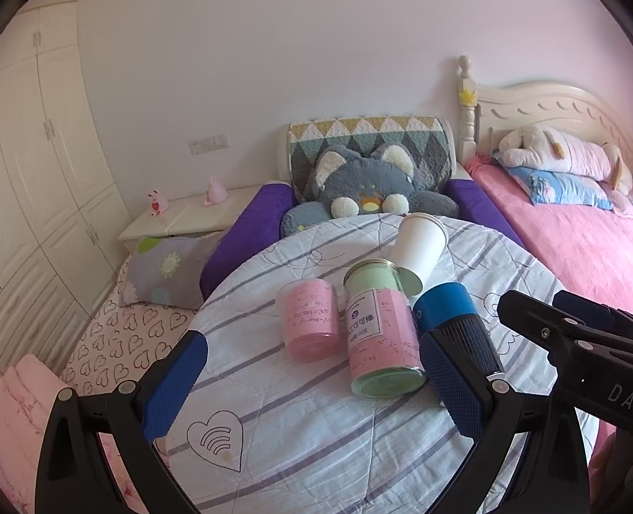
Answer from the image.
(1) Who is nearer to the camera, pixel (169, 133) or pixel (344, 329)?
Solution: pixel (344, 329)
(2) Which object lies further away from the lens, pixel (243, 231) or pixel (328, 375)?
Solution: pixel (243, 231)
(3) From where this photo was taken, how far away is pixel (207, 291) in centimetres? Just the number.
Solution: 66.3
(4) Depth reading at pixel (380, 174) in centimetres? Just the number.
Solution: 85.6
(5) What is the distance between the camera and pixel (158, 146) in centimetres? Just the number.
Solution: 125.1
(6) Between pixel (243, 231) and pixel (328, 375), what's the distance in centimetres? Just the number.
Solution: 61.8
